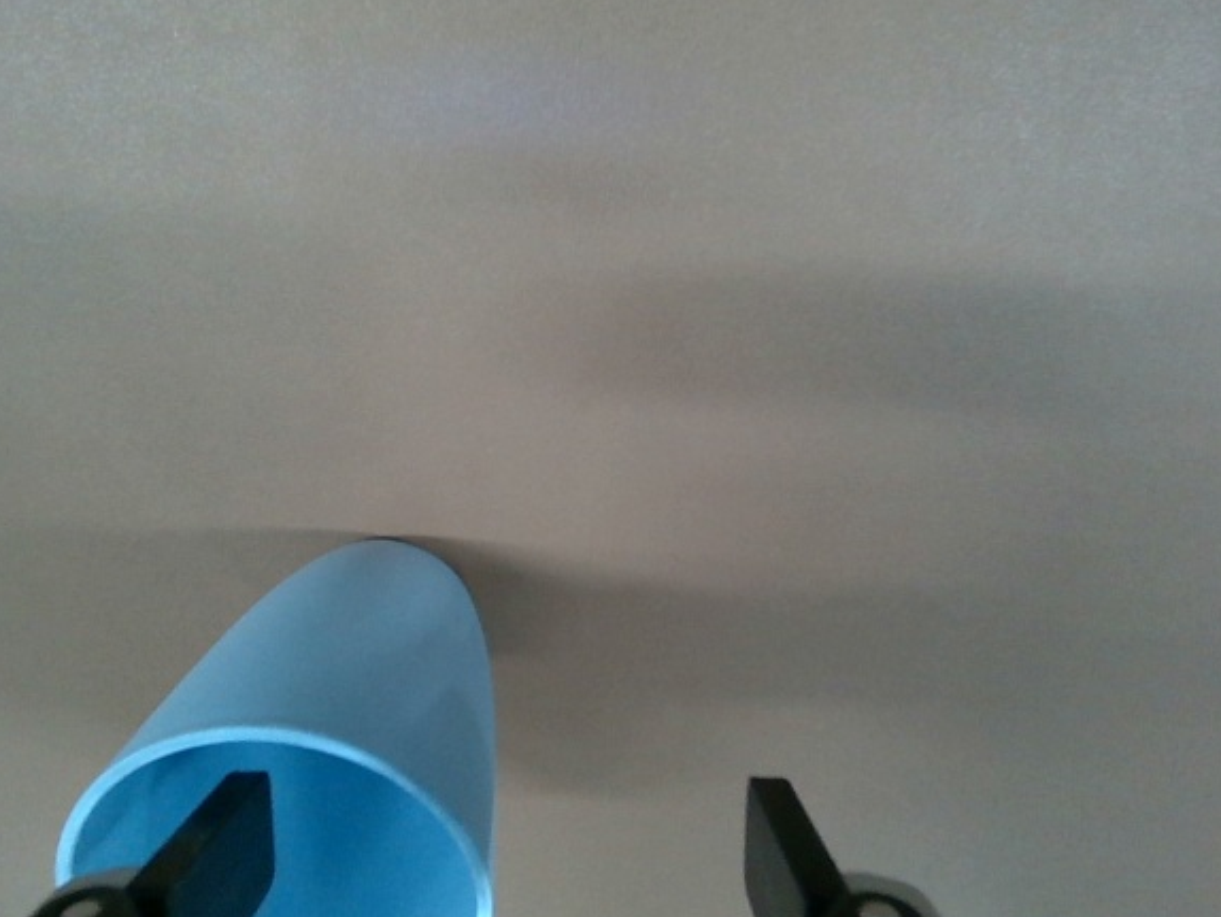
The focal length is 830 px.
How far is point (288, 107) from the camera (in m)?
0.195
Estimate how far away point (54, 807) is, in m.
0.273
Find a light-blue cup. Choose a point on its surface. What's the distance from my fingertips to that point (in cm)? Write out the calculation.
Where the fingertips would meet: pixel (517, 796), depth ~ 16.4 cm
Light-blue cup: pixel (345, 690), depth ~ 15.3 cm
Ahead = object depth - fingertip depth = 15.3 - 16.4 = -1.1 cm
Right of the fingertips ~ -3.1 cm
Down from the fingertips ~ -2.4 cm
Total distance = sqrt(ahead**2 + right**2 + down**2) = sqrt((-1.1)**2 + (-3.1)**2 + (-2.4)**2) = 4.1 cm
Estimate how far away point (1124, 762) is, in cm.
26.2
